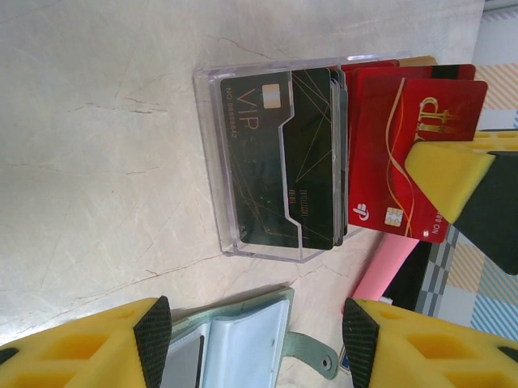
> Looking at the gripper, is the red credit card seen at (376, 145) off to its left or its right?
right
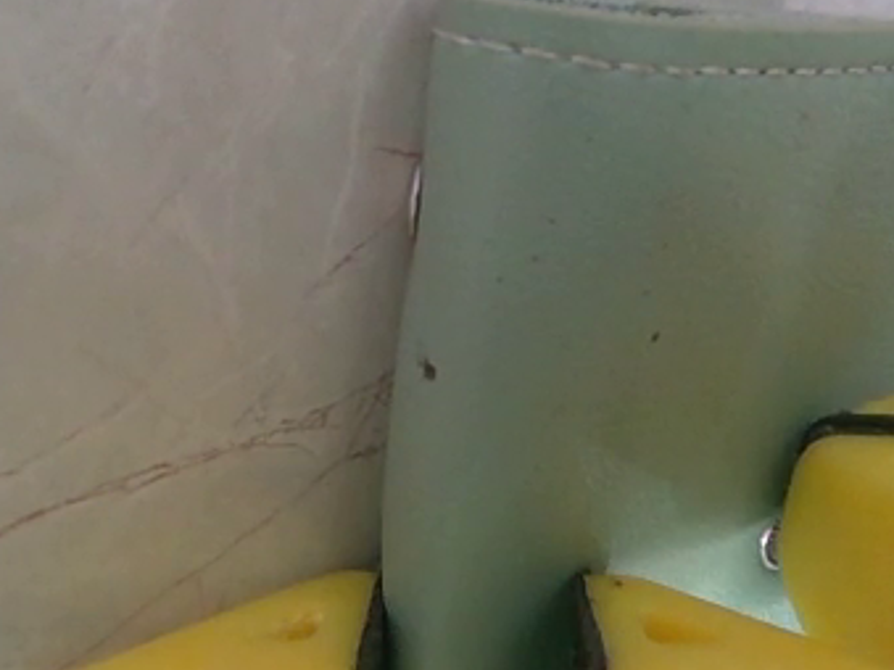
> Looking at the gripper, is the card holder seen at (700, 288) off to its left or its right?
right
